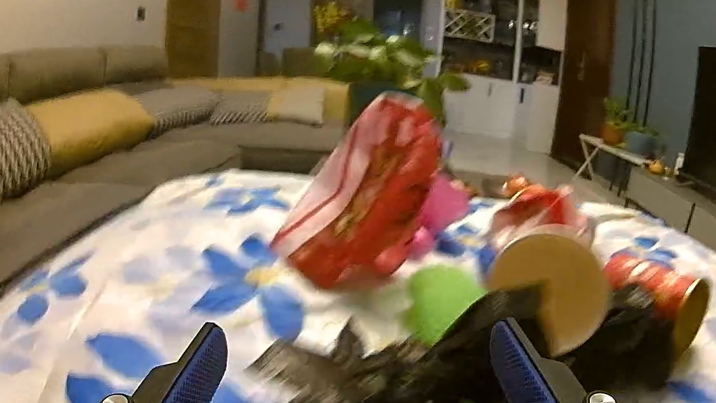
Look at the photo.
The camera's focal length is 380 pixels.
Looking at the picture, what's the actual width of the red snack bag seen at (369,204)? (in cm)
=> 14.5 cm.
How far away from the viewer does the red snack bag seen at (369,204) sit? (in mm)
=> 273 mm.
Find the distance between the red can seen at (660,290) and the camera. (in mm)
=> 201 mm.
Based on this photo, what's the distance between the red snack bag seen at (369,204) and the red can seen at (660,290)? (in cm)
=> 22.0 cm.
